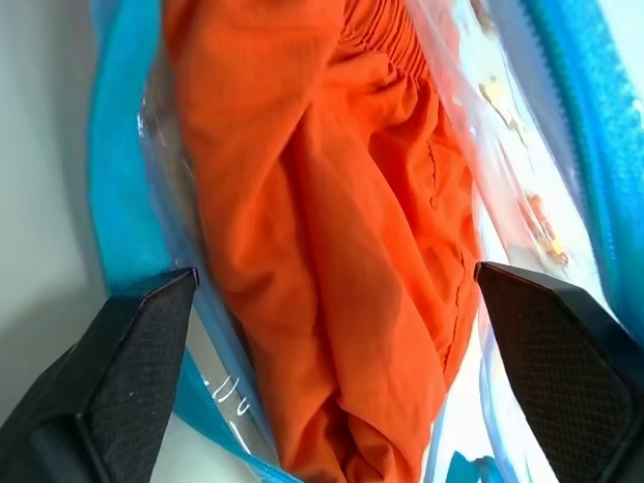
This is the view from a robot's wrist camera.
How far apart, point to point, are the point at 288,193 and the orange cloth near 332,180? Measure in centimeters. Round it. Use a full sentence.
The 3D distance between the point at 288,193 and the orange cloth near 332,180 comes to 1 cm.
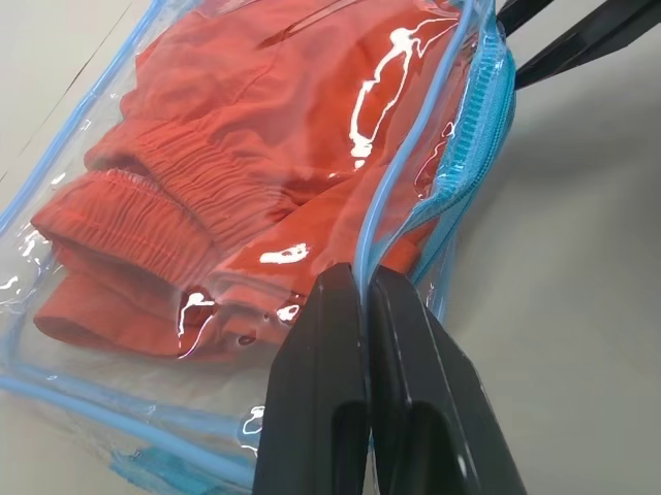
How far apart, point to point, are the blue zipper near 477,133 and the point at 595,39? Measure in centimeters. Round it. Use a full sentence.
The 3D distance between the blue zipper near 477,133 and the point at 595,39 comes to 7 cm.
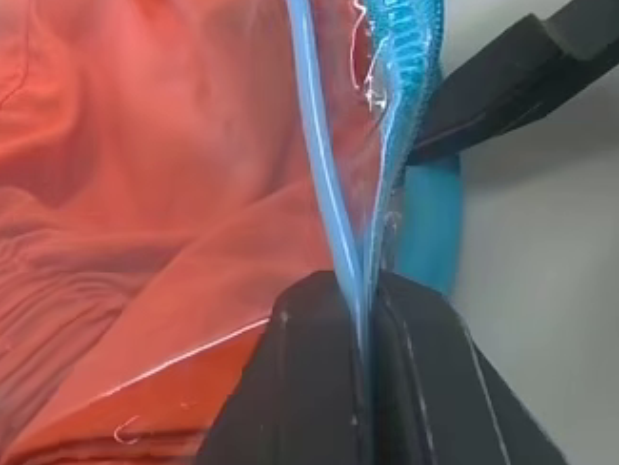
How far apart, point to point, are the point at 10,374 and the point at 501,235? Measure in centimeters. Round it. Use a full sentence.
The 3D distance between the point at 10,374 and the point at 501,235 comes to 12 cm.
